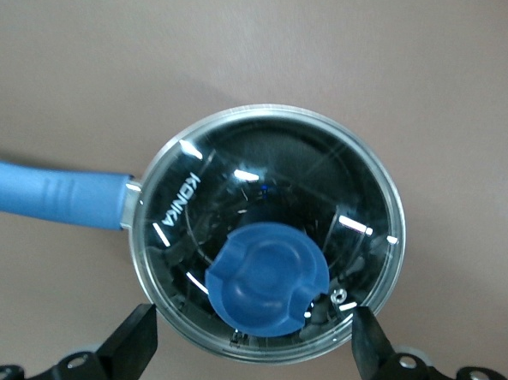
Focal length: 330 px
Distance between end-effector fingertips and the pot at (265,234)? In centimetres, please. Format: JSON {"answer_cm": 3.9}
